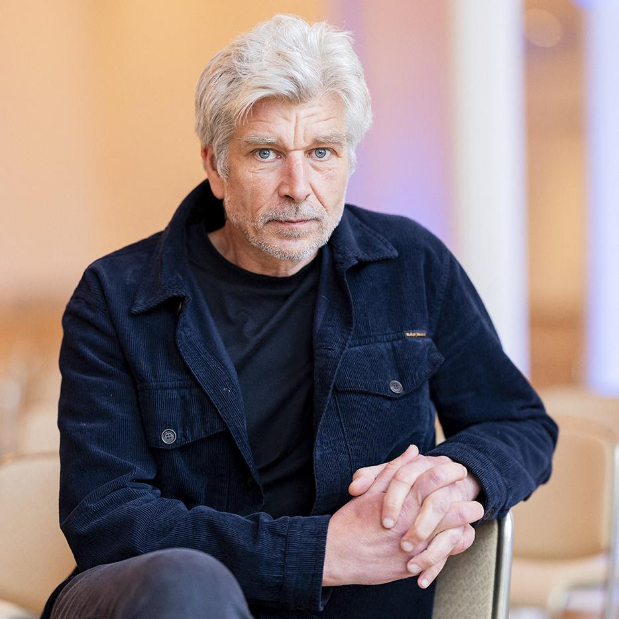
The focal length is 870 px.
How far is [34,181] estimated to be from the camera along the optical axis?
5828 mm

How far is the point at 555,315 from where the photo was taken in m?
8.80

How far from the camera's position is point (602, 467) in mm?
2158

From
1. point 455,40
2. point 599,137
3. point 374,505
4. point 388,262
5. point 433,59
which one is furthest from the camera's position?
point 599,137

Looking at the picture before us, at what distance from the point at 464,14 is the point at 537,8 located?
4295mm

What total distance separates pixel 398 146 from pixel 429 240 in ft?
8.47

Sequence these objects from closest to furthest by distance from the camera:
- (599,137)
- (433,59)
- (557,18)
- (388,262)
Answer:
(388,262)
(433,59)
(599,137)
(557,18)

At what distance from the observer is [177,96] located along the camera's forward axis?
544 cm

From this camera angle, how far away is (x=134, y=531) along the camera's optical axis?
51.0 inches

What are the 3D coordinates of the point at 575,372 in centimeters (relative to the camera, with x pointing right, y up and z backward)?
(156, -37, -513)

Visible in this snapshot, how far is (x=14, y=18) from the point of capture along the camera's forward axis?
18.8ft

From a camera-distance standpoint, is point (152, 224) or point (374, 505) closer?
point (374, 505)

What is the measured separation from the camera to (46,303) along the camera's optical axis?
5.89 meters

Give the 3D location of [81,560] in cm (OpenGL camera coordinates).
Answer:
(-35, -39, -135)

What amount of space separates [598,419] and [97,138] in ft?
13.7

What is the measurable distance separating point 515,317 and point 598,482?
4.66ft

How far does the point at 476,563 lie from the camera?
140cm

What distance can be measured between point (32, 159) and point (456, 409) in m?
4.83

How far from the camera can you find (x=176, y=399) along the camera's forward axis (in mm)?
1454

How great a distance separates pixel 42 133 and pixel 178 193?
3.76 feet

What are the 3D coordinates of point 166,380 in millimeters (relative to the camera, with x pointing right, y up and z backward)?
(-239, -118, -1460)

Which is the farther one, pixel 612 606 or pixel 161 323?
pixel 612 606

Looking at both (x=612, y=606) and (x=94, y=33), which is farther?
(x=94, y=33)
